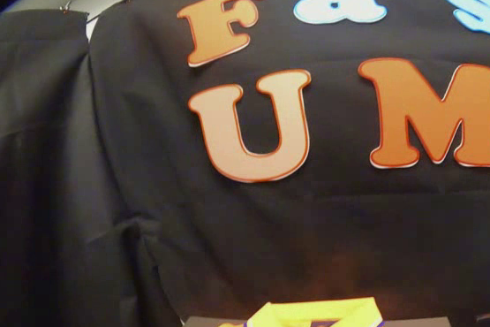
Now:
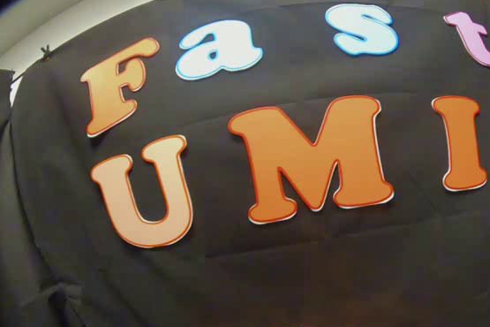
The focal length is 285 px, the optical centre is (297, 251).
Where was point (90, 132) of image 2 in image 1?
[192, 61]
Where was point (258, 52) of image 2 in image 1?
[382, 10]
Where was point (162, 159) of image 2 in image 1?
[281, 91]
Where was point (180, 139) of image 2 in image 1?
[304, 74]
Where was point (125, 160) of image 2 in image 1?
[235, 90]
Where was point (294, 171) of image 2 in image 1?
[421, 122]
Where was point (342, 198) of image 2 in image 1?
[461, 155]
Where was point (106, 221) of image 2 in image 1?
[201, 153]
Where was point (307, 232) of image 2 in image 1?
[423, 184]
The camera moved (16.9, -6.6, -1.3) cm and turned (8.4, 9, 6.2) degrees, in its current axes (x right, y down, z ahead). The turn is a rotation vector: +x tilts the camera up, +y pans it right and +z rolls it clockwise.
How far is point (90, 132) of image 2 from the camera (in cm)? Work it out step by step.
Match in image 1: (192, 61)
Lens distortion: too large to triangulate
Estimated depth ≈ 56.9 cm
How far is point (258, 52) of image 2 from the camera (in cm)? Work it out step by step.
Match in image 1: (382, 10)
Lens distortion: too large to triangulate
Estimated depth ≈ 53.8 cm
